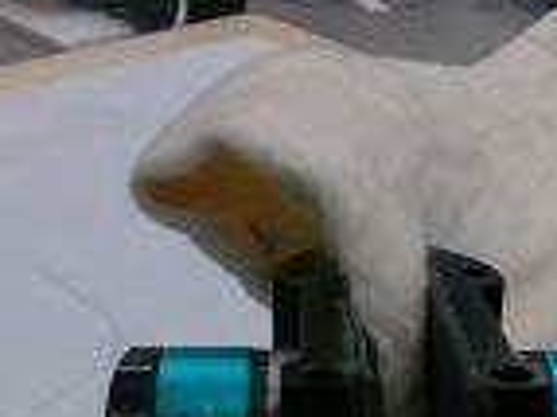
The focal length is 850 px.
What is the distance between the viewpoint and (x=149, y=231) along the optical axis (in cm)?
40.4

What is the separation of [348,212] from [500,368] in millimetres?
26

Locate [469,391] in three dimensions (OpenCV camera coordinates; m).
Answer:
(0.019, 0.018, 0.080)

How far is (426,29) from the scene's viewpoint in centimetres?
313.2

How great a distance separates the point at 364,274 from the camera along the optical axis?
0.096 metres

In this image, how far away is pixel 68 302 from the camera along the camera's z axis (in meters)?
0.347

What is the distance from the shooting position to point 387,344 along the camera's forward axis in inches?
3.77

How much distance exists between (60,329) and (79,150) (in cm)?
15.9

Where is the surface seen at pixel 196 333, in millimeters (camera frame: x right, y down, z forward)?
(-33, 51, 342)

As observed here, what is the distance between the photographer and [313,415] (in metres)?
0.077

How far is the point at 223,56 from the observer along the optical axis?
0.630m

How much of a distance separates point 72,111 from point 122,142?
4.9 centimetres

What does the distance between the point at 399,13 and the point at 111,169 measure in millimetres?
2961

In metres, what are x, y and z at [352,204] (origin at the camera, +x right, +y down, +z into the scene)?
(0.009, 0.000, 0.098)

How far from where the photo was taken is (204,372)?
84mm

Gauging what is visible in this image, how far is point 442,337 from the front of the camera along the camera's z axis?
9.2 centimetres

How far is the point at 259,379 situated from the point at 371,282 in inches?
0.81
